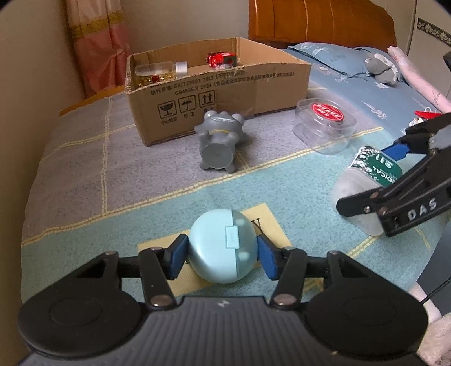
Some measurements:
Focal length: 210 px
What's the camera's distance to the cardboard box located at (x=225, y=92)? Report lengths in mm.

about 235mm

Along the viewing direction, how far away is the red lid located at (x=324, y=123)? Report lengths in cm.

about 21cm

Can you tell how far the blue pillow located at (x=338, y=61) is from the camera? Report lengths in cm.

about 78cm

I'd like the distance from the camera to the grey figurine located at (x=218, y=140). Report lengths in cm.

about 19cm

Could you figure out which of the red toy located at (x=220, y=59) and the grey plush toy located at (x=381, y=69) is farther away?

the grey plush toy

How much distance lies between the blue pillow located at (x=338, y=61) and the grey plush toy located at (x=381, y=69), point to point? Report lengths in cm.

about 27cm

